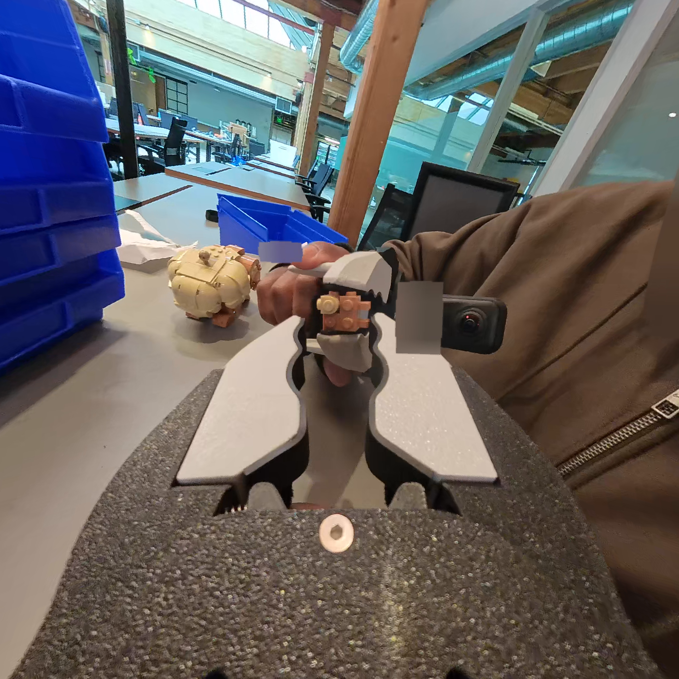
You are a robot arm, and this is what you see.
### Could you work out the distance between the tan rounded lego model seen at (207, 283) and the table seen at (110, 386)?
11.6 centimetres

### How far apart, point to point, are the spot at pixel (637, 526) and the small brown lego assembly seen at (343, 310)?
22.0 centimetres

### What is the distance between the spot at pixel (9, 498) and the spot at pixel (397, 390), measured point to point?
20.8 centimetres

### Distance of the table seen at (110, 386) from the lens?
22.0 centimetres

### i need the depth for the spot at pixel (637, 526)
17.1 centimetres

